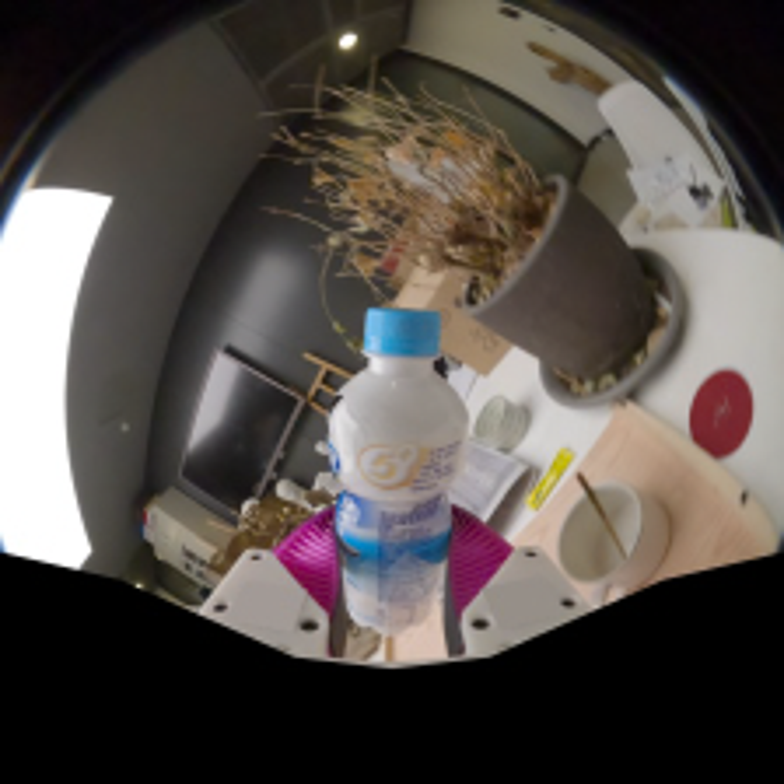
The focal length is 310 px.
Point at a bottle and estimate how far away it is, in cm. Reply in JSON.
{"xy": [397, 435], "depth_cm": 9.9}
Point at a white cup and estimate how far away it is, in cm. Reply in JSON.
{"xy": [589, 554], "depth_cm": 20.3}
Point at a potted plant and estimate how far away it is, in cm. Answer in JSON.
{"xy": [428, 208], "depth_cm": 32.7}
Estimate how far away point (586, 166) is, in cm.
221.3
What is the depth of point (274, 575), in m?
0.082
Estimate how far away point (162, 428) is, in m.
2.514
